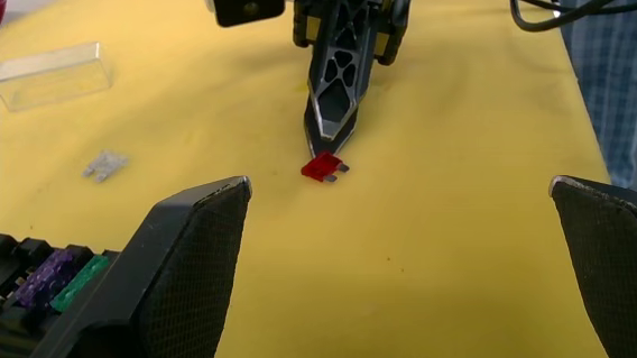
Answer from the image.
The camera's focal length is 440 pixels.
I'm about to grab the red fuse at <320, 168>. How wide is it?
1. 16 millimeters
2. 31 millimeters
1
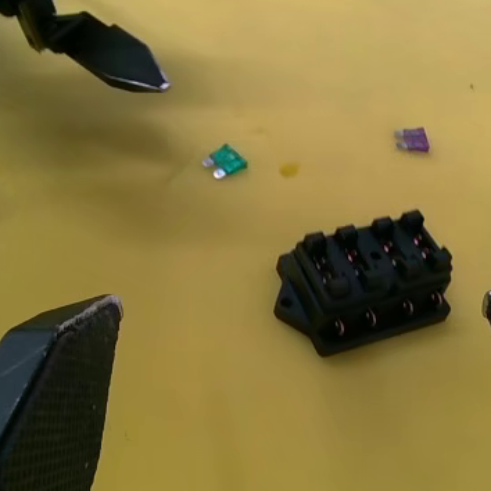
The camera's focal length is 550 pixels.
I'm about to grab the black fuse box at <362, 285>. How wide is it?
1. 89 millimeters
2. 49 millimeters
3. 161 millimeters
2
